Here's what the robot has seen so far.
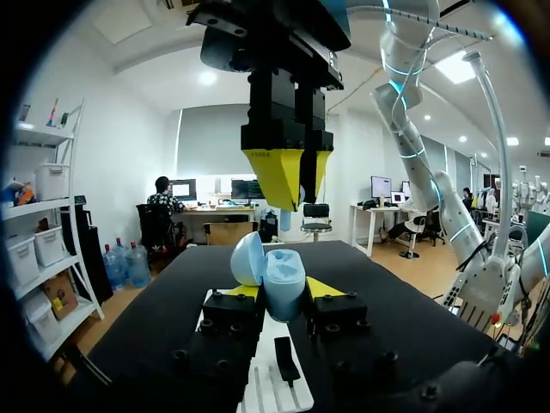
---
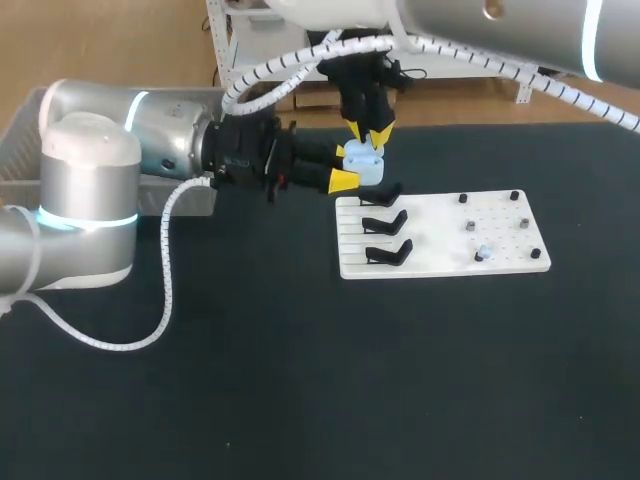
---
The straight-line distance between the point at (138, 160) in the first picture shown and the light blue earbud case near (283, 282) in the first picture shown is 9.3 feet.
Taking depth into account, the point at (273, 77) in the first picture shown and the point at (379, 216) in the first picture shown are 11.4 feet apart.
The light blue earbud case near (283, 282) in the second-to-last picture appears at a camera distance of 0.3 feet.
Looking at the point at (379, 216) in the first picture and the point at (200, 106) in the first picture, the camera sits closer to the point at (200, 106) in the first picture.
